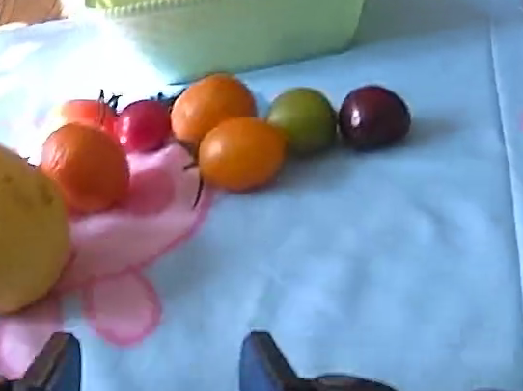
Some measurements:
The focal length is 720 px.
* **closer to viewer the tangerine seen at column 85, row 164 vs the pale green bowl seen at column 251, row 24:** tangerine
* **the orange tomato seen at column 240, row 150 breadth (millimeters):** 34
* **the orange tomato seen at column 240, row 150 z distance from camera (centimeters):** 28.4
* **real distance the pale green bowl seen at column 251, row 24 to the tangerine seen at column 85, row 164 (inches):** 5.7
